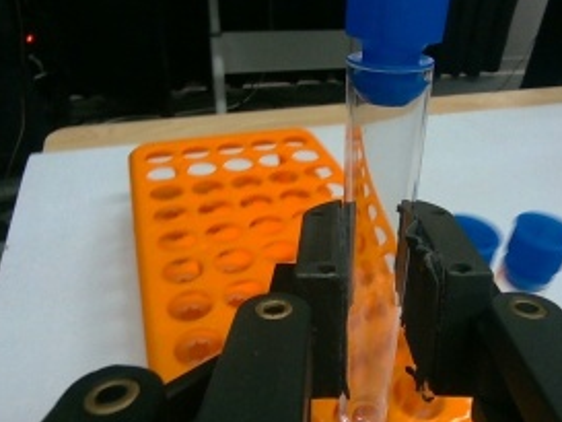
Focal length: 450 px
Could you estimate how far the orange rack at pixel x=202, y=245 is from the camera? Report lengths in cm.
22.0
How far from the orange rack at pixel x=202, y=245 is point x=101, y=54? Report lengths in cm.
175.1
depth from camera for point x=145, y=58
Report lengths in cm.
163.3
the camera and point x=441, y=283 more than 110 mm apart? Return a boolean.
False
